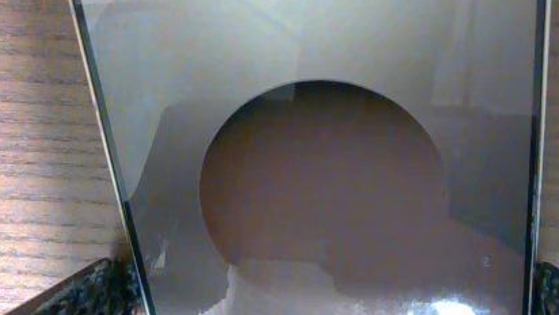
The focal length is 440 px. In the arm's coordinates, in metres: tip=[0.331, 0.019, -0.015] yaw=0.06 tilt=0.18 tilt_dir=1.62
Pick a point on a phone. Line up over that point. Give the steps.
Phone: pixel (312, 26)
Going straight down, the gripper lands at: (330, 285)
Error right in the picture ~ -0.004 m
Error up in the picture ~ 0.055 m
Picture right, in the arm's axes = (cos(yaw), sin(yaw)) = (cos(0.06), sin(0.06)) = (0.998, 0.060)
Picture up, in the arm's axes = (-sin(yaw), cos(yaw)) = (-0.060, 0.998)
Move = error right * picture right + error up * picture up = -0.004 * (0.998, 0.060) + 0.055 * (-0.060, 0.998) = (-0.007, 0.055) m
Goal = tip + move = (0.331, 0.019) + (-0.007, 0.055) = (0.324, 0.074) m
Length of the move = sqrt((-0.007)**2 + 0.055**2) = 0.055 m
Lined up before moving (within 0.02 m)? 0.055 >= 0.02, so no
